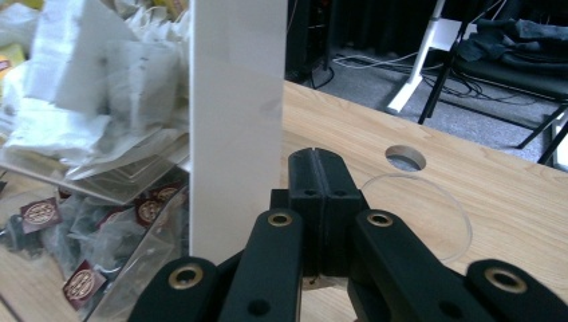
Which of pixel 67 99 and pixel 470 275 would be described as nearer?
pixel 470 275

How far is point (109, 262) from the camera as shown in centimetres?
16.6

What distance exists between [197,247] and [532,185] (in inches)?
14.69

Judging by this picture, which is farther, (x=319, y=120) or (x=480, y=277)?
(x=319, y=120)

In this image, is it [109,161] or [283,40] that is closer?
[109,161]

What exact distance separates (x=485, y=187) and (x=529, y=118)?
158.9cm

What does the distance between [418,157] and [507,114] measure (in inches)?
60.83

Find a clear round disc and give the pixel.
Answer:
(429, 215)

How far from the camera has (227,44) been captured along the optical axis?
0.142 metres

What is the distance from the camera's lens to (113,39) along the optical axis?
10.9cm

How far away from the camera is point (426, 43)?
1554mm

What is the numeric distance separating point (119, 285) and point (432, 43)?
1816 millimetres

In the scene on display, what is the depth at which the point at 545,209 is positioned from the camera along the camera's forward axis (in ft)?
1.008

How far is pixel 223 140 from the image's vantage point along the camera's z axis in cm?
16.9

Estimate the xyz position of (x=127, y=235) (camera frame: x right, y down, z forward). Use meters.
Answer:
(-0.086, 0.041, 0.160)

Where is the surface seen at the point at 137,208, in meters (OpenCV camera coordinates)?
(-0.085, 0.028, 0.168)

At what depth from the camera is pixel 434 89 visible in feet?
3.692

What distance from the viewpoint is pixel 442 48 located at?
1.538 m
